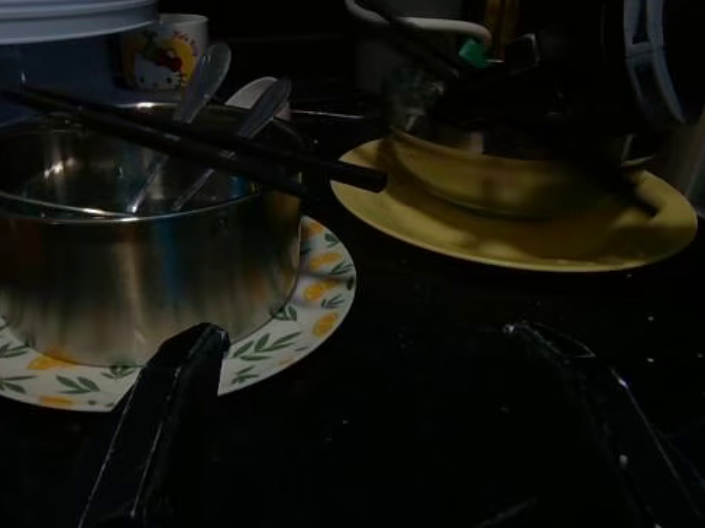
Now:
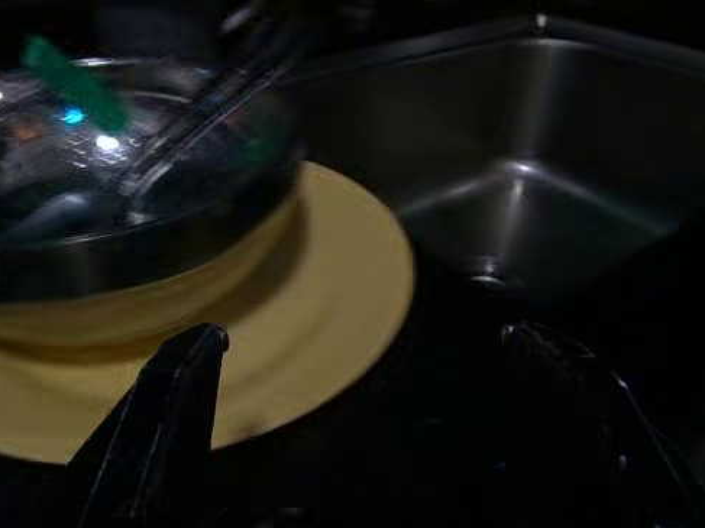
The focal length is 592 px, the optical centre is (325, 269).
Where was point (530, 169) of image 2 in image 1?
hidden
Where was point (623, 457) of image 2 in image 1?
on the gripper
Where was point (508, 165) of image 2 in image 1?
hidden
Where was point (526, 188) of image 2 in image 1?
hidden
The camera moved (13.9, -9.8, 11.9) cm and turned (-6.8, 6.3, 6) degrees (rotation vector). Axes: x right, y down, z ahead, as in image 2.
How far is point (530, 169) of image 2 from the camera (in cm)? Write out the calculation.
In image 1: hidden, so can't triangulate
Depth ≈ 77.2 cm
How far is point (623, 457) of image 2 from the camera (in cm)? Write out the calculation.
In image 1: it moves with the camera, so can't triangulate
Depth ≈ 7.2 cm
